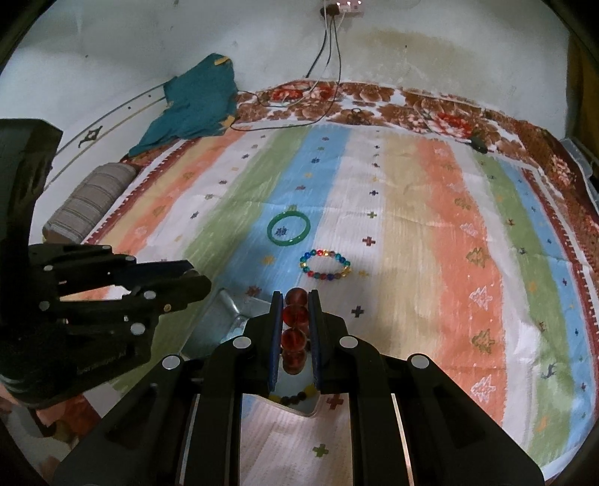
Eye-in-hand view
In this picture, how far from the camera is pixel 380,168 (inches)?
18.5in from the camera.
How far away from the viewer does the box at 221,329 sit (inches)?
9.7in from the camera.
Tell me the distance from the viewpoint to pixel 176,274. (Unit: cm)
Looks like 14.3cm.
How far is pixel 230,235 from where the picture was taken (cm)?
38.6cm, roughly.
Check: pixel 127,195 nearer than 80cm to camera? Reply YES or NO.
YES
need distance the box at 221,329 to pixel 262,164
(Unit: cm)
I get 40.8cm.
